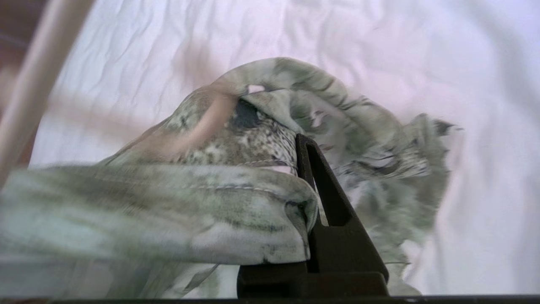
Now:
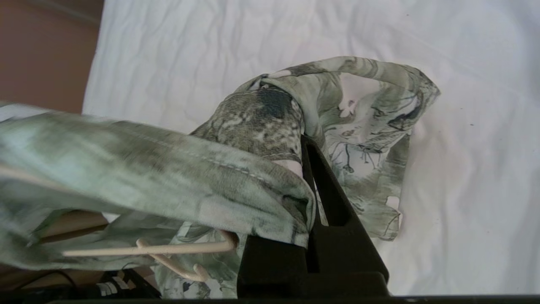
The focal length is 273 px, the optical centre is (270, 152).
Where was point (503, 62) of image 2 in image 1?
[476, 69]
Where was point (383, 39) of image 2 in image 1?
[354, 53]
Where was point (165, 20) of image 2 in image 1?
[130, 47]
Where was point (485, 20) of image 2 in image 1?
[453, 30]
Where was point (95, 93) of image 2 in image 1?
[50, 124]
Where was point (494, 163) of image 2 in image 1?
[482, 172]
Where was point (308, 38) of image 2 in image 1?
[278, 57]
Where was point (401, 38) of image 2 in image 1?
[372, 51]
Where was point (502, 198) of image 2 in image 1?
[496, 211]
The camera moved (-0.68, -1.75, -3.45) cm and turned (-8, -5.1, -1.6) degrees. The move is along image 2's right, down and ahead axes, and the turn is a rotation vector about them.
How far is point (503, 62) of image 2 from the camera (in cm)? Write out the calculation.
Match in image 1: (476, 69)
Lens distortion: small
Without the rotation = (476, 69) rotated by (8, 5.1, 1.6) degrees = (534, 24)
Parallax in y = 24 - 62 = -38 px
Pixels from centre = 24 - 152 = -128 px
Depth = (focal length × move down - pixels from centre × move ahead) / parallax = (273 × (-1.75) - (-128) × (-3.45)) / (-38) = (-477.75 - 441.6) / (-38) = -919.35 / (-38) = 24.2 cm
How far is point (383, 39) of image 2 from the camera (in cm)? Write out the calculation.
Match in image 1: (354, 53)
Lens distortion: small
Without the rotation = (354, 53) rotated by (8, 5.1, 1.6) degrees = (392, 6)
Parallax in y = 6 - 39 = -33 px
Pixels from centre = 6 - 152 = -146 px
Depth = (focal length × move down - pixels from centre × move ahead) / parallax = (273 × (-1.75) - (-146) × (-3.45)) / (-33) = (-477.75 - 503.7) / (-33) = -981.45 / (-33) = 29.7 cm
